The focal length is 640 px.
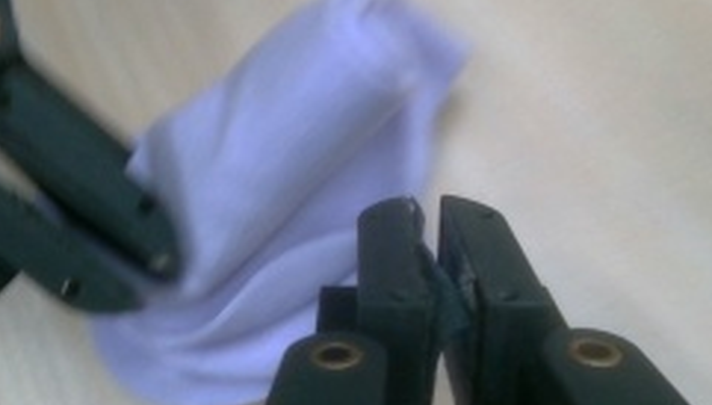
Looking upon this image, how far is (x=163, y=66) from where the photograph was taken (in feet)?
0.550

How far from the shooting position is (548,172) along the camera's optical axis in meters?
0.144

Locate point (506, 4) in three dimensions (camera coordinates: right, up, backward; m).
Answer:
(0.038, 0.050, -0.162)

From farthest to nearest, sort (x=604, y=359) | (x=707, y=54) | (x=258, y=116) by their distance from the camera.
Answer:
(x=707, y=54) > (x=258, y=116) > (x=604, y=359)

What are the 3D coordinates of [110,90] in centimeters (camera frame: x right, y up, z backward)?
(-6.3, 2.9, -16.7)

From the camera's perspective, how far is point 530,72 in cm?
15.4

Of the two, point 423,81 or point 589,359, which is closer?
point 589,359

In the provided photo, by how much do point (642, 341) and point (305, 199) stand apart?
2.87 inches

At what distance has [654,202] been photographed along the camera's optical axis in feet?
0.452

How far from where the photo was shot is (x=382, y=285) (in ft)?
0.254

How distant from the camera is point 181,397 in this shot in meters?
0.127

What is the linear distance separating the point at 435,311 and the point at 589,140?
0.268ft

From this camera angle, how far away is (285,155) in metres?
0.124

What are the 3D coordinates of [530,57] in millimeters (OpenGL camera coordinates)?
(42, 35, -156)

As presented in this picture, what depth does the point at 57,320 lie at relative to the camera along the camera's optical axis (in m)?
0.144

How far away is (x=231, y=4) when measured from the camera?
173 millimetres

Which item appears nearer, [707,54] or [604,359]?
[604,359]

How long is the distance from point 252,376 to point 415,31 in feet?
0.237

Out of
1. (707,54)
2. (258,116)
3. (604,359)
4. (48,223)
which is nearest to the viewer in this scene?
(604,359)

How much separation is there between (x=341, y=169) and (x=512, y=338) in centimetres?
5.9

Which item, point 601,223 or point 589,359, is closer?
point 589,359

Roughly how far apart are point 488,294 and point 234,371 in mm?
62

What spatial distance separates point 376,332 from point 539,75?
0.101 metres
